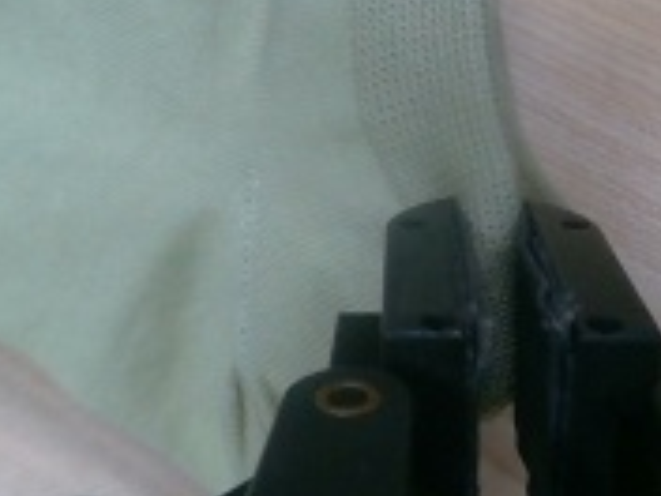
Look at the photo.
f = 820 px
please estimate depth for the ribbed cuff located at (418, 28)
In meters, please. It's roughly 0.118 m from the lens.
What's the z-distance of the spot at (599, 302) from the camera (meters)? The camera is 0.079 m from the spot at (599, 302).
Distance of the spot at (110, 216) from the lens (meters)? It's roughly 0.160 m from the lens.
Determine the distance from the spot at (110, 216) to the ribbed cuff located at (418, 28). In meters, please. About 0.074 m apart.
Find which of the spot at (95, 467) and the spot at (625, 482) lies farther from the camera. I think the spot at (95, 467).
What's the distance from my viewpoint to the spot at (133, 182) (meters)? Estimated at 0.161 m.
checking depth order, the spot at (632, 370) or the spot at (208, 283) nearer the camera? The spot at (632, 370) is the nearer one.
